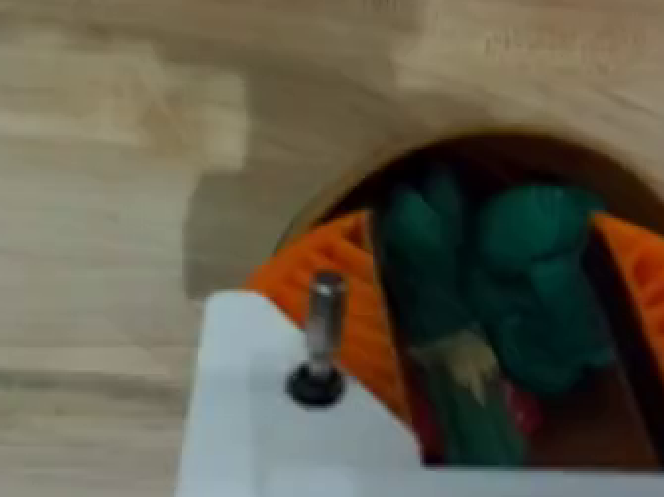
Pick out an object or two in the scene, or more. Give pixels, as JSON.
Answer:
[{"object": "screw", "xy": [320, 325]}, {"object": "vegetable", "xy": [439, 339]}]

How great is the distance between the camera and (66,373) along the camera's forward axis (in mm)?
285

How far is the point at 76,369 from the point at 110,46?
0.415 ft

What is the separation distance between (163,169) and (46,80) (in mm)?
53

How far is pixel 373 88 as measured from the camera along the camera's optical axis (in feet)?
0.90

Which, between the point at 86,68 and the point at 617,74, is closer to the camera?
the point at 86,68

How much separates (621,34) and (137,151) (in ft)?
0.64

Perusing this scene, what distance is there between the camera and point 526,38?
279 millimetres

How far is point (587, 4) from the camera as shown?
0.925 feet

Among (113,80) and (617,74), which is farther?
(617,74)

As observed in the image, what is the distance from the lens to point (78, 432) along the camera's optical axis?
292 millimetres

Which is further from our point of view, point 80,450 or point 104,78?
point 80,450

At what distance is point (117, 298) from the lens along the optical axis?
11.04 inches

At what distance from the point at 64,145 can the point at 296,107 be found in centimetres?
8.9

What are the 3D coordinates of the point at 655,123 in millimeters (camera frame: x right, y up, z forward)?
(133, 52, 302)

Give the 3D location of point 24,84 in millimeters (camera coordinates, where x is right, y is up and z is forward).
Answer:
(-114, 61, 261)

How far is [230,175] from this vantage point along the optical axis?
27.8 centimetres

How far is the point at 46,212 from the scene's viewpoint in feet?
0.89
